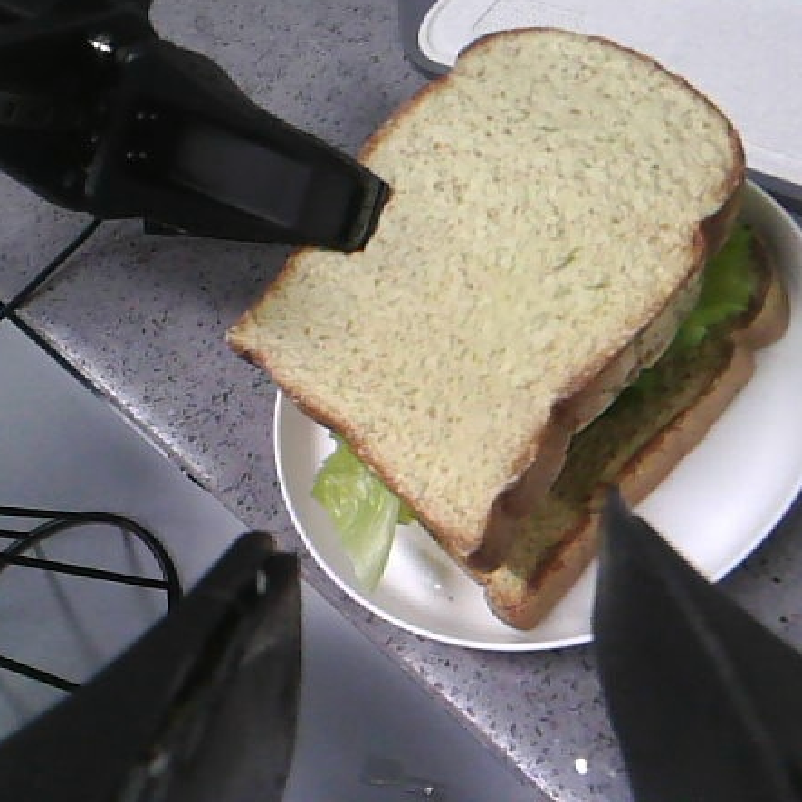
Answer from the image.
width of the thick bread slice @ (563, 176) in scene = 144 millimeters
